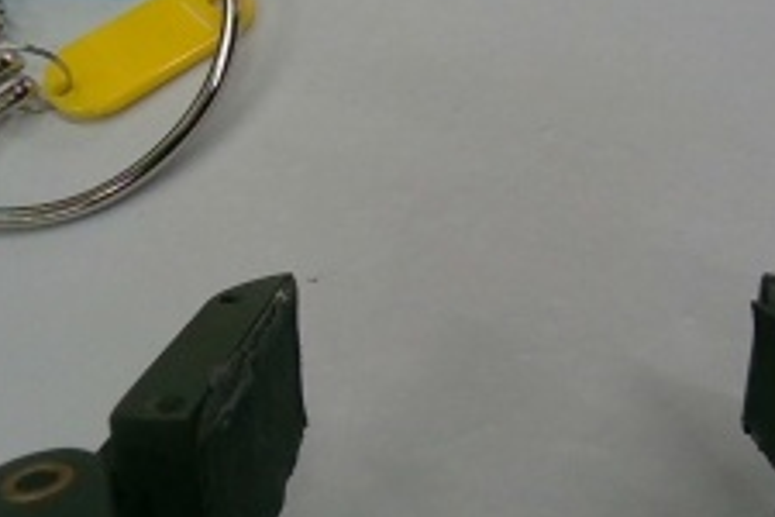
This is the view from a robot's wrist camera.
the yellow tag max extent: 4 centimetres
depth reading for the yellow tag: 16 centimetres
